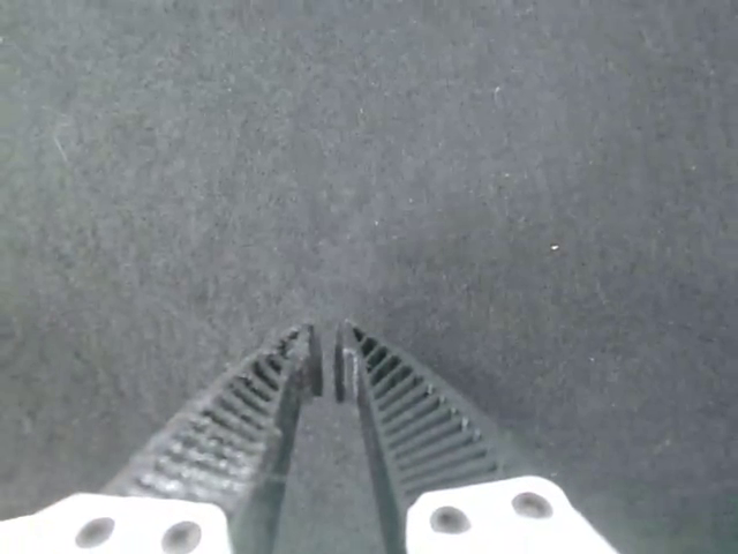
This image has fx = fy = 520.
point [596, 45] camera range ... 146 millimetres
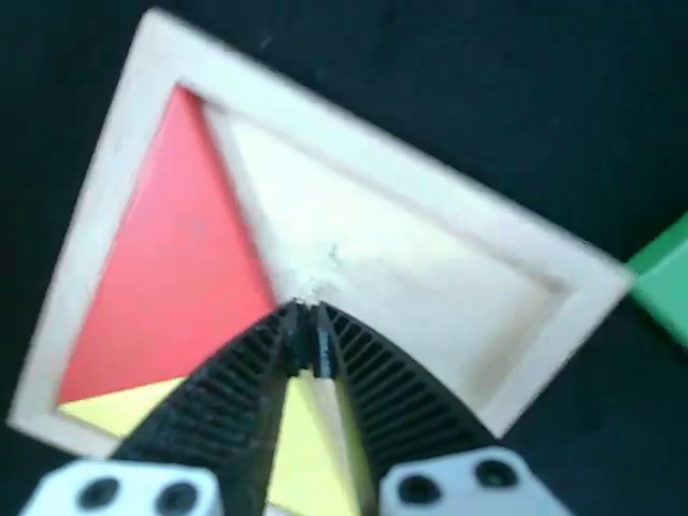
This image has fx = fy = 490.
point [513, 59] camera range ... 105 millimetres
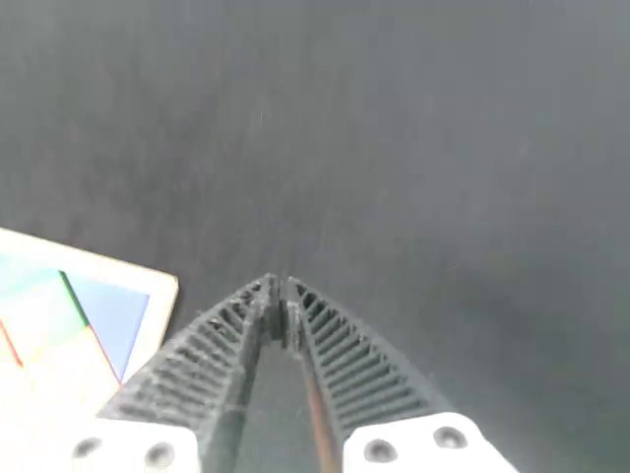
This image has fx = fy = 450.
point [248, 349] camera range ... 103 millimetres
